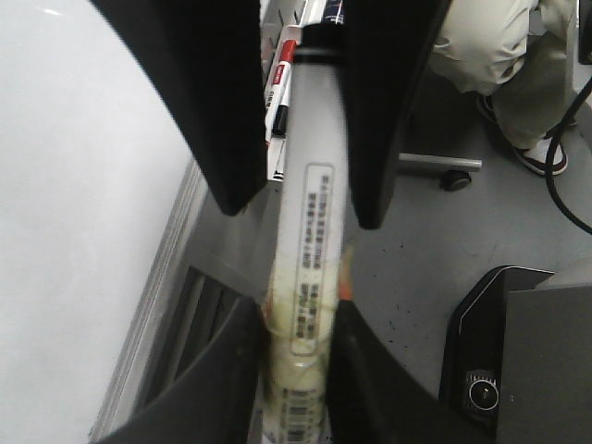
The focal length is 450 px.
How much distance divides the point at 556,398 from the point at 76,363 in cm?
61.9

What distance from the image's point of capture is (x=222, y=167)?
0.111 metres

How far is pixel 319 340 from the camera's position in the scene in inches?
4.19

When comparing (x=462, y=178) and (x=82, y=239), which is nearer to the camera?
(x=82, y=239)

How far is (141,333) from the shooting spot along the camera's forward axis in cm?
28.3

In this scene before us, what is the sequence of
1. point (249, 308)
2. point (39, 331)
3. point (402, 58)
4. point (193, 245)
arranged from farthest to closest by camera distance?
1. point (193, 245)
2. point (39, 331)
3. point (249, 308)
4. point (402, 58)

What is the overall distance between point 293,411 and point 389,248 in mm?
1041

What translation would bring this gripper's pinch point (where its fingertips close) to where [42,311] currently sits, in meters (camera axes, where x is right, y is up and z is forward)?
(-0.138, -0.026, 0.135)

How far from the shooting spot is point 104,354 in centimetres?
27.2

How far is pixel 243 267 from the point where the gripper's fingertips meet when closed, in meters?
0.408

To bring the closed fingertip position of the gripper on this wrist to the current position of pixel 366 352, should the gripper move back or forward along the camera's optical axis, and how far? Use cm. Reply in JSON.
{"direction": "back", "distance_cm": 2.8}

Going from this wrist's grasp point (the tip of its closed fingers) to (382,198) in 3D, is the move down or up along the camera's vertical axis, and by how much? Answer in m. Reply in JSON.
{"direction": "up", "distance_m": 0.034}

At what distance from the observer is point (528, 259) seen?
1043mm

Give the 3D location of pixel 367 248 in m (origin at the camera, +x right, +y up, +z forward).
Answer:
(0.176, -0.111, 1.133)

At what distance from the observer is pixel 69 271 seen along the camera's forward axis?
26.2 centimetres

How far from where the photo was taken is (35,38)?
256 millimetres

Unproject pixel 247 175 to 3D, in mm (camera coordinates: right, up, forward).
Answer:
(-13, 8, 123)

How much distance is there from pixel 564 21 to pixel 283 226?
32.50 inches

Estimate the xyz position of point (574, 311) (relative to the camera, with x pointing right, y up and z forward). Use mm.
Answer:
(372, -144, 616)

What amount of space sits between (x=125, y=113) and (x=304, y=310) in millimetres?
232

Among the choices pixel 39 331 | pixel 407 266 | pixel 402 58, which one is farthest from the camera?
pixel 407 266

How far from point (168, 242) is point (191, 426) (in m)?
0.250

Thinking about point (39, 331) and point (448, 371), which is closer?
point (39, 331)

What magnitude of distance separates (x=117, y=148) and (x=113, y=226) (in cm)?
4.8

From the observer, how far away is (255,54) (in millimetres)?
116

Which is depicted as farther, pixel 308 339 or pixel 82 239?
pixel 82 239

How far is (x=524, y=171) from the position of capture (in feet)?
3.669
